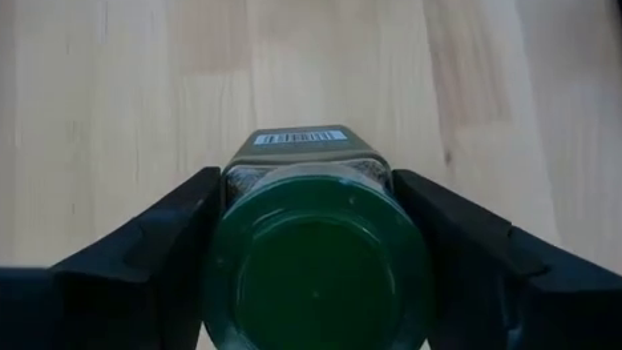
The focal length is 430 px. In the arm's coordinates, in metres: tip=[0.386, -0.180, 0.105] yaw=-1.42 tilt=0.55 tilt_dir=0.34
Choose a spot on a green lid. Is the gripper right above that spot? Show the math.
Green lid: pixel (316, 278)
Spot straight below the gripper: (300, 193)
Gap right in the picture: about 0.004 m
Gap up in the picture: about -0.015 m
Picture right, in the arm's axes = (cos(yaw), sin(yaw)) = (cos(-1.42), sin(-1.42)) = (0.150, -0.989)
Picture up, in the arm's axes = (-sin(yaw), cos(yaw)) = (0.989, 0.150)
Move = gap right * picture right + gap up * picture up = 0.004 * (0.150, -0.989) + (-0.015) * (0.989, 0.150) = (-0.014, -0.006) m
Target = tip + move = (0.386, -0.180) + (-0.014, -0.006) = (0.372, -0.186) m
Distance to move = sqrt((-0.014)^2 + (-0.006)^2) = 0.015 m
Lined up (within 0.02 m)? 0.015 < 0.02, so yes
